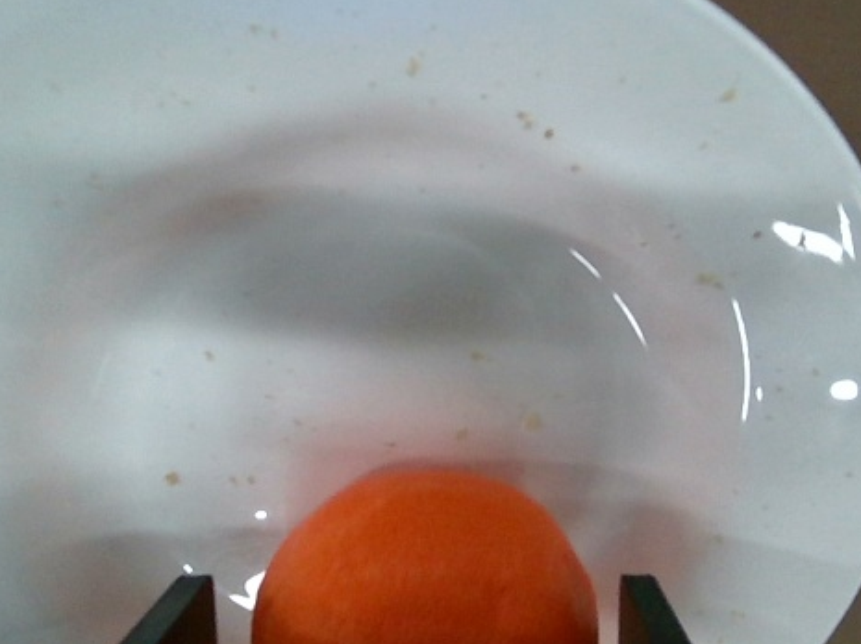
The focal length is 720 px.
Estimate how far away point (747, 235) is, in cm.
14.7
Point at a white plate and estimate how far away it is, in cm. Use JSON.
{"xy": [265, 198], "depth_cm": 14.2}
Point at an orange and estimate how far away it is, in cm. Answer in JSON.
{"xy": [426, 619], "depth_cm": 13.0}
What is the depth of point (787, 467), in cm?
16.7
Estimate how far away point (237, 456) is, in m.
0.165
